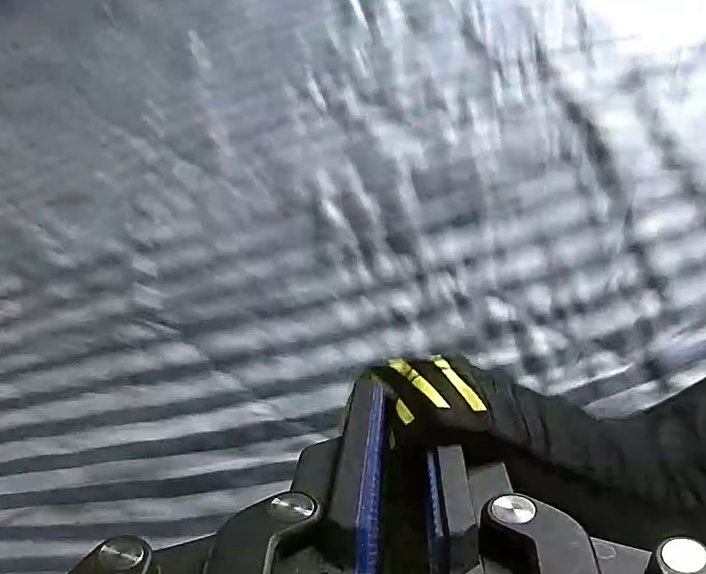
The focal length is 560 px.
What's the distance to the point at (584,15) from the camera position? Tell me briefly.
Roughly 345 millimetres from the viewpoint.
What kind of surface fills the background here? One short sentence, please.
It is a wrinkled, greyish, shiny-looking fabric with darker stripes across it.
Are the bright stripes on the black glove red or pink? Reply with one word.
Yellow
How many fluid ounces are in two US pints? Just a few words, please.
32 US fluid ounces
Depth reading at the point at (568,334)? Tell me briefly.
Approximately 257 millimetres.
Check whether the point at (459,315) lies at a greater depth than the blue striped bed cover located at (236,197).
no
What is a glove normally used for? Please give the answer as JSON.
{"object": "glove", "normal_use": "covering and protecting the hand"}
